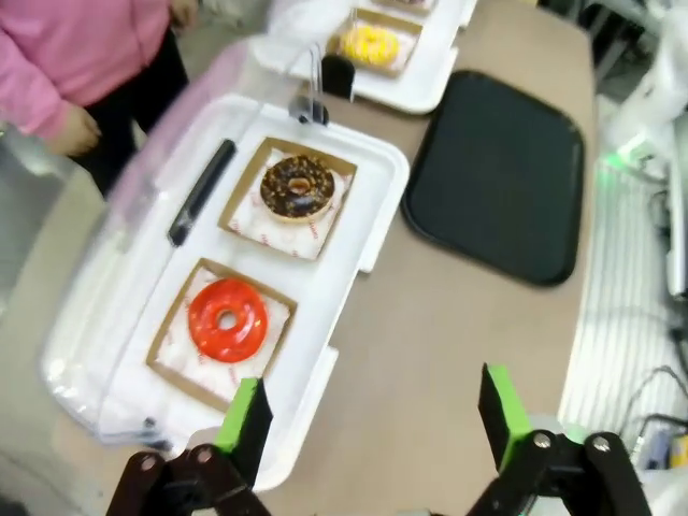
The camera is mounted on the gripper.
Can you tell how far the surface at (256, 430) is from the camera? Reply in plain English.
The surface at (256, 430) has a depth from the camera of 0.120 meters.
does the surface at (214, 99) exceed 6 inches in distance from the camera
yep
